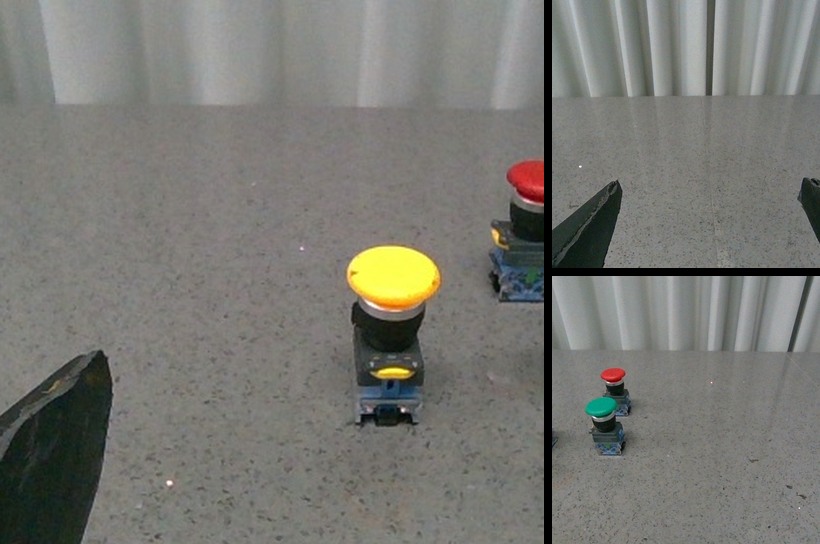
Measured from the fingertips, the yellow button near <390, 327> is 0.16 metres away.
